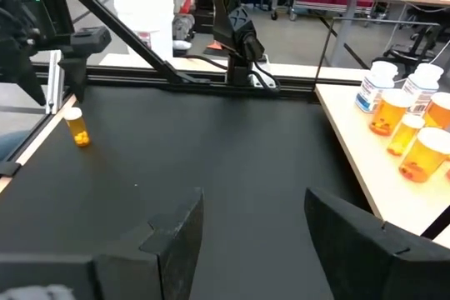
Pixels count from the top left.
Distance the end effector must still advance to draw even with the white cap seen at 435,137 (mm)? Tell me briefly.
Something like 233 millimetres.
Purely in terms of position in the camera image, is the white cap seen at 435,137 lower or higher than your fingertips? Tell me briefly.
In the camera image, the white cap seen at 435,137 appears higher than the fingertips.
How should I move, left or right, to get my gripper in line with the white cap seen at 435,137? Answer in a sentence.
I'm going with right.
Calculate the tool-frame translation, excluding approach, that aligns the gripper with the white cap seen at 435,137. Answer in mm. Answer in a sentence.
Go 257 millimetres to the right and 49 millimetres down.
